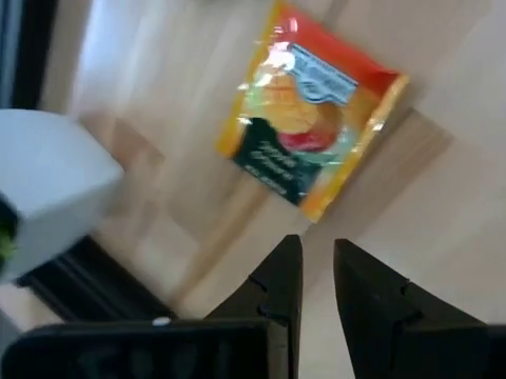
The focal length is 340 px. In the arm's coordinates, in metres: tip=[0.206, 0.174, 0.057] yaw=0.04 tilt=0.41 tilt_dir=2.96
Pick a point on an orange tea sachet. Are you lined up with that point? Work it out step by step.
Orange tea sachet: at (308, 125)
Going straight down, the gripper lands at: (369, 192)
Offset right in the picture ≈ -0.034 m
Offset up in the picture ≈ 0.034 m
Picture right, in the arm's axes = (cos(yaw), sin(yaw)) = (cos(0.04), sin(0.04)) = (0.999, 0.040)
Picture up, in the arm's axes = (-sin(yaw), cos(yaw)) = (-0.040, 0.999)
Move = offset right * picture right + offset up * picture up = -0.034 * (0.999, 0.040) + 0.034 * (-0.040, 0.999) = (-0.035, 0.033) m
New position = tip + move = (0.206, 0.174) + (-0.035, 0.033) = (0.171, 0.207) m
Length of the move = sqrt((-0.035)^2 + 0.033^2) = 0.048 m
Lined up (within 0.02 m)? 0.048 >= 0.02, so no
